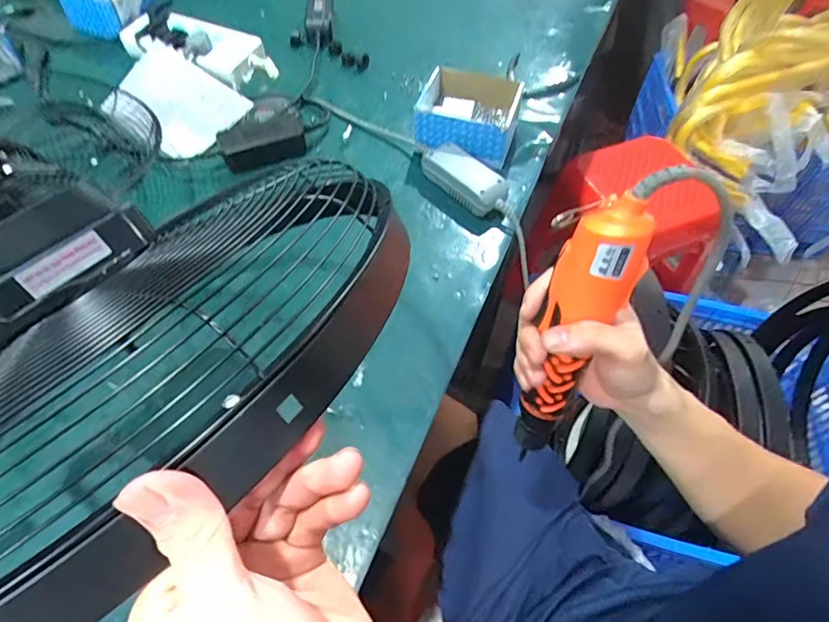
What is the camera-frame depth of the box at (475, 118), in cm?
69.2
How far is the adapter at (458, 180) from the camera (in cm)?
64.0
